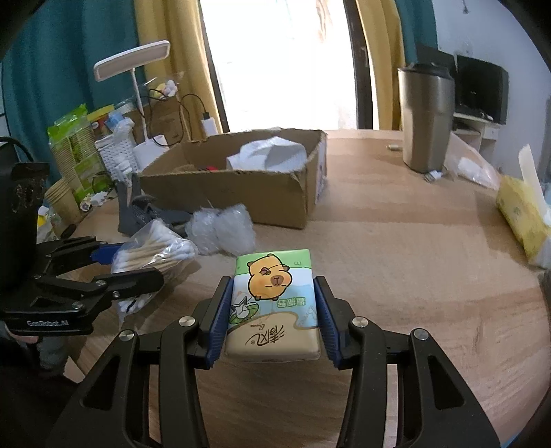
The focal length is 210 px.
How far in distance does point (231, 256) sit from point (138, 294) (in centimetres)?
10.1

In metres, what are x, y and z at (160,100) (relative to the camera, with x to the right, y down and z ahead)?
(-0.292, -0.323, 0.426)

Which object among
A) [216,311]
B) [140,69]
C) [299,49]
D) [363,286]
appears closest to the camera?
[216,311]

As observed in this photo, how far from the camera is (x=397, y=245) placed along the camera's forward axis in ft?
0.57

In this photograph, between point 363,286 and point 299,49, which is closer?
point 363,286

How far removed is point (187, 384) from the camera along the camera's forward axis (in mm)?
47

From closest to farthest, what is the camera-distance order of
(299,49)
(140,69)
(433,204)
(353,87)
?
(433,204), (140,69), (299,49), (353,87)

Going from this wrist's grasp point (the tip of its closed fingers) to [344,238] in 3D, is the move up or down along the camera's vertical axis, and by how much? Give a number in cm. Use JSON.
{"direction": "up", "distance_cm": 2.4}

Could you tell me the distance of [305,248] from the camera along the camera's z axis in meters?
0.20

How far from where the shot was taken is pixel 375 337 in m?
0.07

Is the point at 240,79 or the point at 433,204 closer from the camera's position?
the point at 433,204

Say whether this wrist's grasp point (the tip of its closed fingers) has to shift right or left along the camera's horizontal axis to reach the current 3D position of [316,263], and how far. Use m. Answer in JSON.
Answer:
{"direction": "right", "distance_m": 0.037}

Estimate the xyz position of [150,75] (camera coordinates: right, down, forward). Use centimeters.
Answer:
(-38.8, -47.5, 46.3)

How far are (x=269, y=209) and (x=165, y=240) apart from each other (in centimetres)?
10.3

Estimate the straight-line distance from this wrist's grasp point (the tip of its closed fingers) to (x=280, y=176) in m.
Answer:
0.09

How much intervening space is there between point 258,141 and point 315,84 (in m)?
1.16

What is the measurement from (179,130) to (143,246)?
19.36 inches

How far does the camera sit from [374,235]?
19.0 cm

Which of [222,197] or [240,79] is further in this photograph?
[240,79]

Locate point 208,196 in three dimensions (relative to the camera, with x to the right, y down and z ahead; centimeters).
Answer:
(-7.2, -3.2, 23.0)

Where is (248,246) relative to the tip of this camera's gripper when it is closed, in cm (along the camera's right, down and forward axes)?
(-2.3, -1.7, 6.3)

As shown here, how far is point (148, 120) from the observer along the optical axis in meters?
0.43

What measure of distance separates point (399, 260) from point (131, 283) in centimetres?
21.4

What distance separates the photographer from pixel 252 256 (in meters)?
0.13

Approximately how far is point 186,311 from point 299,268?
11.3cm

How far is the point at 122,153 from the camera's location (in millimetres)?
429

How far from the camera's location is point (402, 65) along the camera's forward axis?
61.1cm
